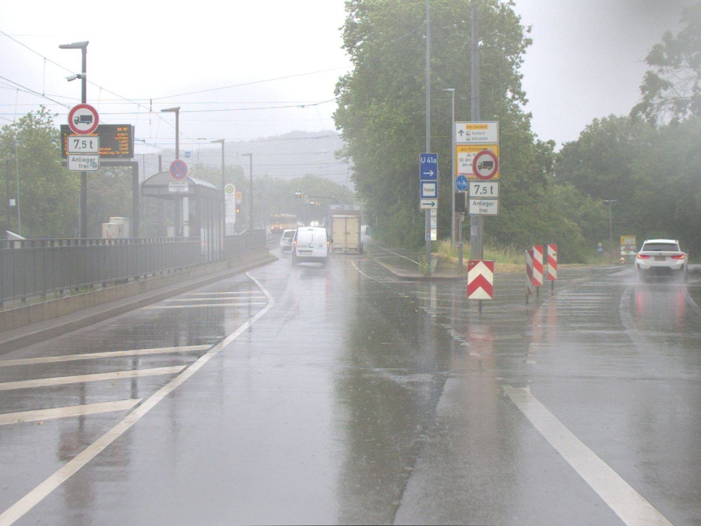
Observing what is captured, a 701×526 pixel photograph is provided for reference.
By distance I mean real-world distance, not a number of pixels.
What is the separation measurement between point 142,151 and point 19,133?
2.31 m

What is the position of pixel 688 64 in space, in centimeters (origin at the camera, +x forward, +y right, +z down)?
(6053, 1368, -797)

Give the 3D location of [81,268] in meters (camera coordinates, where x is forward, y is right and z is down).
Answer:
(25.67, -4.60, 0.09)

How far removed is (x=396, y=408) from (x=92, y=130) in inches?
311

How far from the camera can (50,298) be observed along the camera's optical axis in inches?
912

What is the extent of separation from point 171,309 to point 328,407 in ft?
11.8

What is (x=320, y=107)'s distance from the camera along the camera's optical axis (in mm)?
29118

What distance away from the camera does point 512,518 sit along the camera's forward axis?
28960 mm

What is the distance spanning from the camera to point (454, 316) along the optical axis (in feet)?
96.6

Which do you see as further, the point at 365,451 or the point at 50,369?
the point at 365,451

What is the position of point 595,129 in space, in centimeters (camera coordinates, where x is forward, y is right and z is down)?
(2881, 470, -254)

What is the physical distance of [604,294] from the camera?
95.3ft

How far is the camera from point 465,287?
1156 inches

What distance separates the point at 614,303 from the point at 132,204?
946cm

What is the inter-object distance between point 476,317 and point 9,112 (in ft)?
31.9

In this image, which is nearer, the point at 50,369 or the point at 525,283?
the point at 50,369

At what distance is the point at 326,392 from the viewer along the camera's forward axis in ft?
96.5

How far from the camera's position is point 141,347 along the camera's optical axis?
2850cm

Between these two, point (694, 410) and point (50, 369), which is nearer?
point (50, 369)

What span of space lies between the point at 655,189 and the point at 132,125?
10094 mm

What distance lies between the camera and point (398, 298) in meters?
29.4
